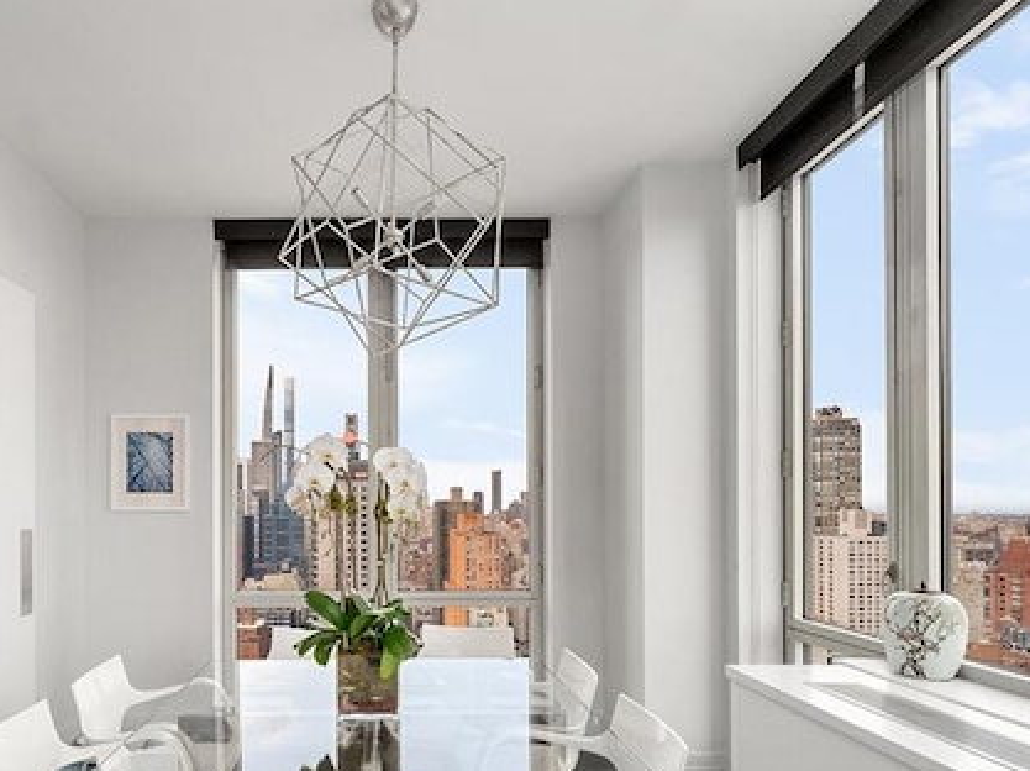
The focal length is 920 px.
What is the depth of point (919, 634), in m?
2.539
